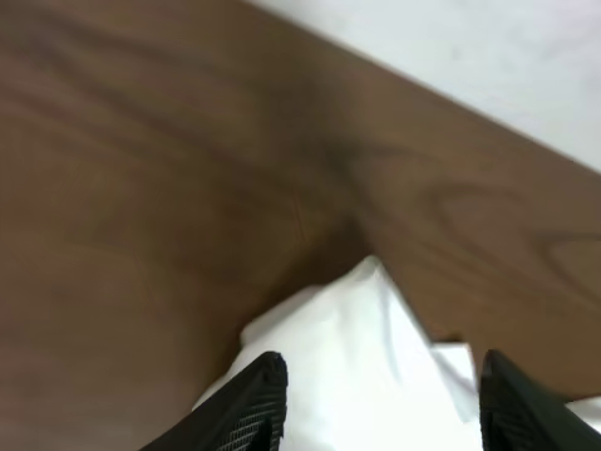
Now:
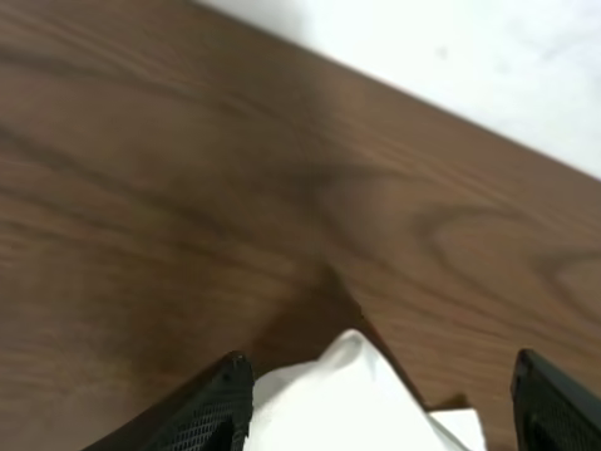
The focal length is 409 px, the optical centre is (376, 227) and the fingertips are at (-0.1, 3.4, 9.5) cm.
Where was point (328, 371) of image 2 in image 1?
[348, 283]
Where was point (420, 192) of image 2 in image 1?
[432, 170]
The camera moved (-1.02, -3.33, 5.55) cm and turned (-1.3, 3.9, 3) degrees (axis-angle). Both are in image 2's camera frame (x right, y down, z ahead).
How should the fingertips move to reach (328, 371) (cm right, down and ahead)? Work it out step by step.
In image 1: (348, 283)
Lens distortion: small
Without the rotation = (348, 283) rotated by (1.3, -3.9, -3) degrees = (323, 276)
Disparity in y = 276 - 371 = -95 px
Pixels from centre = 276 - 227 = 49 px
Depth = (focal length * move down - pixels from centre * move ahead) / disparity = (409 * (-3.33) - 49 * 5.55) / (-95) = (-1361.97 - 271.95) / (-95) = -1633.92 / (-95) = 17.2 cm
Right of the camera = (x - centre x) * depth / focal length = (328 - 376) * 17.2 / 409 = -2.0 cm
Down from the camera = (y - centre y) * depth / focal length = (371 - 227) * 17.2 / 409 = 6.1 cm
From the fingertips = (right, down, depth) - fingertips = (-2.0, 6.1, 17.2) - (-0.1, 3.4, 9.5) = (-1.9, 2.7, 7.7) cm
If I closed now, would that point be between the fingertips? no
